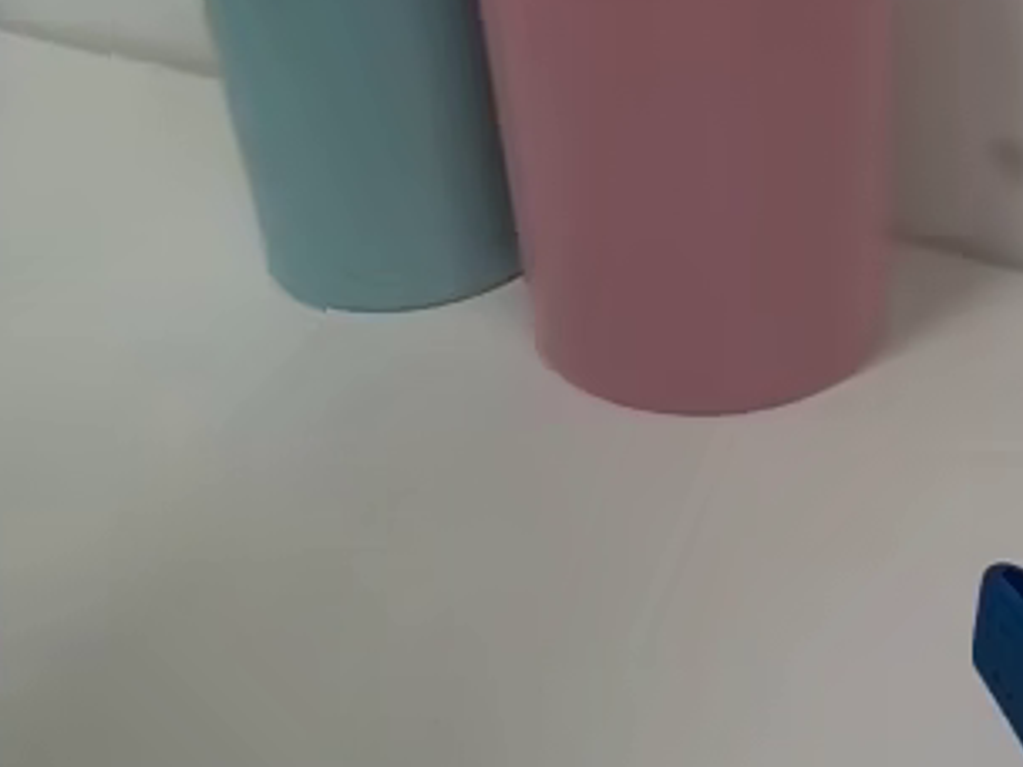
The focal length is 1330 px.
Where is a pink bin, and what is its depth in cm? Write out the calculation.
Location: (691, 95)
Edge pixels: (496, 79), (886, 79)
Size in the image = 886 − 496 = 390 px
True size ≈ 14.2 cm
Depth = focal length × true size / size in the image = 1330 × 14.2 / 390 = 48.4 cm
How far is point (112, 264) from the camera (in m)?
0.69
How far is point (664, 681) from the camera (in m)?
0.40
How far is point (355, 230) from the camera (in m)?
0.59
